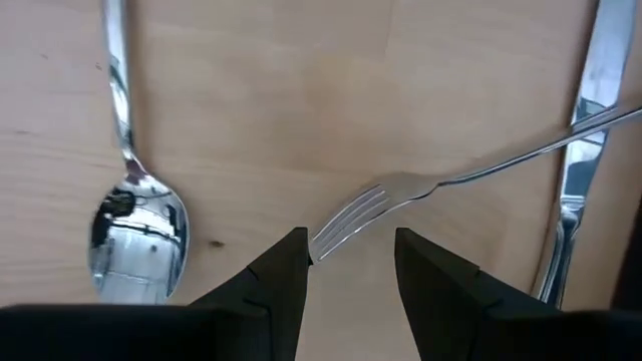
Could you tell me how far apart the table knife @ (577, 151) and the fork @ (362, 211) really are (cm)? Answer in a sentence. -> Between the table knife @ (577, 151) and the fork @ (362, 211), the distance is 9.5 centimeters.
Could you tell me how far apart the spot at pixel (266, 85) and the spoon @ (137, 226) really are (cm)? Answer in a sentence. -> Between the spot at pixel (266, 85) and the spoon @ (137, 226), the distance is 6.8 centimeters.
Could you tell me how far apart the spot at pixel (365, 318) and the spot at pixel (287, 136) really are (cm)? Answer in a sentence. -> Between the spot at pixel (365, 318) and the spot at pixel (287, 136), the distance is 8.5 centimeters.
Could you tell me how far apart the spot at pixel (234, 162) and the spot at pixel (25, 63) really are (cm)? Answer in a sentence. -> Between the spot at pixel (234, 162) and the spot at pixel (25, 63), the distance is 7.9 centimeters.
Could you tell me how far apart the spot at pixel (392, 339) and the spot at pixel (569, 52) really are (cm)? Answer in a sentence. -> Between the spot at pixel (392, 339) and the spot at pixel (569, 52), the distance is 14.1 centimeters.
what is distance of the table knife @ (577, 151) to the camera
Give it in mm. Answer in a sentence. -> The table knife @ (577, 151) sits 135 millimeters from the camera.
